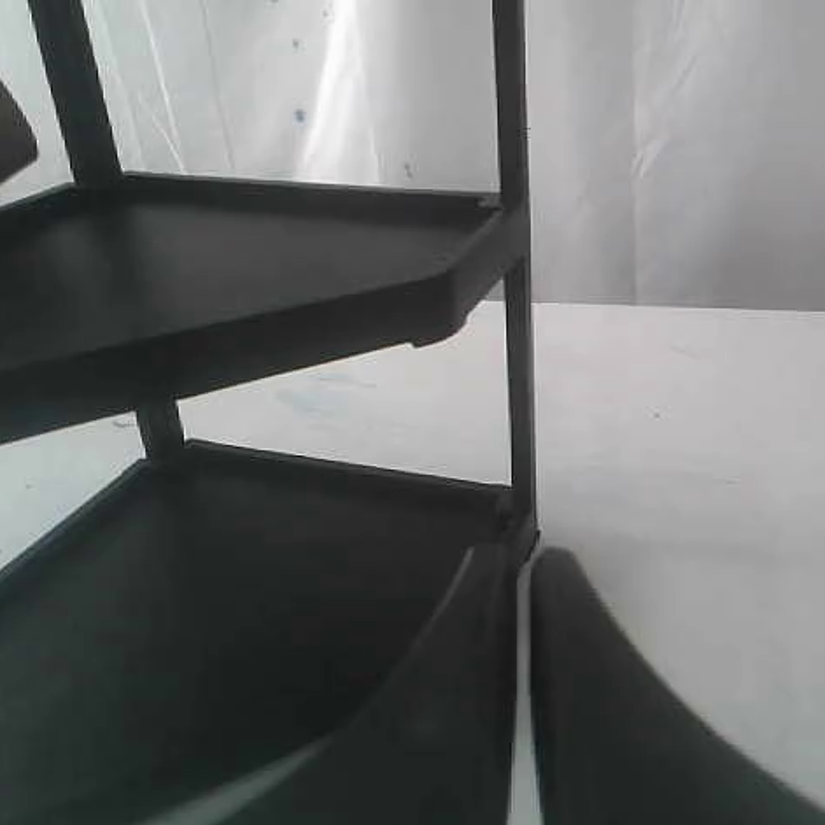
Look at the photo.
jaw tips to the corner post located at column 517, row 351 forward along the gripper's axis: 26.8 centimeters
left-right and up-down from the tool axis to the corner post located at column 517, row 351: right 0.3 centimeters, down 5.1 centimeters
